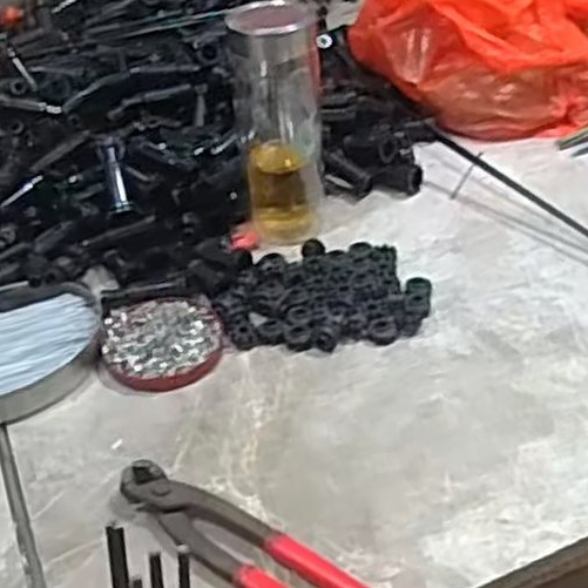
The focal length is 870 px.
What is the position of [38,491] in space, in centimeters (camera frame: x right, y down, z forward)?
(-14.8, 11.4, 49.9)

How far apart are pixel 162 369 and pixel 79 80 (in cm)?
35.1

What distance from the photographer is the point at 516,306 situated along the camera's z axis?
0.603m

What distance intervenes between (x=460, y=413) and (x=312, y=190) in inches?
8.83

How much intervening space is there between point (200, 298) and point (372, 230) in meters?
0.159

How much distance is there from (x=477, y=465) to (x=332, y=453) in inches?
3.22

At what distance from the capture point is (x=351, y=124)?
2.433ft

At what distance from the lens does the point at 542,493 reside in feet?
1.564

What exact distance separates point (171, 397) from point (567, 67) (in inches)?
18.37

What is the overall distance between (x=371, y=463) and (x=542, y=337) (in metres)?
0.155

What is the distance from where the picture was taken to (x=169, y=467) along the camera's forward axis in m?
0.505

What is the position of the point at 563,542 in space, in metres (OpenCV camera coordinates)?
(0.138, 0.128, 0.455)

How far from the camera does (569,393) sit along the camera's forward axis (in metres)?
0.534

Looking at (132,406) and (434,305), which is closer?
(132,406)

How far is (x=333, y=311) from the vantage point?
587 mm

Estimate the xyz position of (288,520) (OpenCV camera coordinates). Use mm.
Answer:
(-3, 122, 473)

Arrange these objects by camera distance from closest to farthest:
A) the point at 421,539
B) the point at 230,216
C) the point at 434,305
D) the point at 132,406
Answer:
the point at 421,539 → the point at 132,406 → the point at 434,305 → the point at 230,216

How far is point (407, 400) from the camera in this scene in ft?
1.769

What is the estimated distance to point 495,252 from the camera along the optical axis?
2.126 feet

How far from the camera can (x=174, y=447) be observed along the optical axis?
0.518m

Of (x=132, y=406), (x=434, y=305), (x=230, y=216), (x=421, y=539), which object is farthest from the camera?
(x=230, y=216)

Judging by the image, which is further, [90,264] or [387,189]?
[387,189]

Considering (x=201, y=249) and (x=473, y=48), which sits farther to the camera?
(x=473, y=48)
